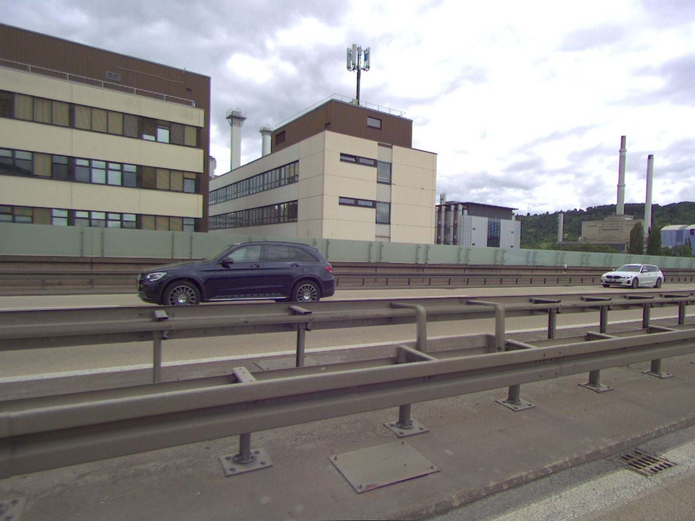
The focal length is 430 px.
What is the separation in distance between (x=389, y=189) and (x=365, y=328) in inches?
1537

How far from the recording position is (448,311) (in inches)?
229

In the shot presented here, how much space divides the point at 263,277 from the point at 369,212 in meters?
34.3

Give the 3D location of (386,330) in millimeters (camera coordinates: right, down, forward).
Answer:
(667, 1124, 7107)

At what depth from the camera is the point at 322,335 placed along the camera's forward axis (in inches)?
258

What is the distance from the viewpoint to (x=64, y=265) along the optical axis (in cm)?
1556

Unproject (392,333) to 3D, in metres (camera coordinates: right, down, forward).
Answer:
(0.73, 1.14, 6.88)

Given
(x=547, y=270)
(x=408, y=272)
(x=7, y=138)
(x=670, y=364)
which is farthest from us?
(x=7, y=138)

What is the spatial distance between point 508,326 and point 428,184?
41949 mm

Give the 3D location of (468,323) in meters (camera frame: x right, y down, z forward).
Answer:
(2.32, 1.16, 8.01)

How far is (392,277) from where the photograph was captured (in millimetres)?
22023

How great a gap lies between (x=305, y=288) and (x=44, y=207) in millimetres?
34810

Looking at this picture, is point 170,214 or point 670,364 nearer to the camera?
point 670,364

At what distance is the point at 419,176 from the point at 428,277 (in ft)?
90.4

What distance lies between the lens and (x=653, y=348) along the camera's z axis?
465 cm

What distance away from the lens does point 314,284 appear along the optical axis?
35.6ft

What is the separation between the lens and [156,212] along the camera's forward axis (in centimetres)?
4054

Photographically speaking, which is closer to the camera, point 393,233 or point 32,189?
point 32,189

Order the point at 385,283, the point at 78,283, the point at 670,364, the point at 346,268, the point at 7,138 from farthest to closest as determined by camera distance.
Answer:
the point at 7,138 → the point at 385,283 → the point at 78,283 → the point at 346,268 → the point at 670,364

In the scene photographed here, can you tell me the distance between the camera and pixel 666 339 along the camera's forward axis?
4.83 meters

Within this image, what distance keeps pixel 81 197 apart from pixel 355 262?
114 feet

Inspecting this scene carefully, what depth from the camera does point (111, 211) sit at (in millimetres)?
38798

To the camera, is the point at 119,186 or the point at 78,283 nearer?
the point at 78,283
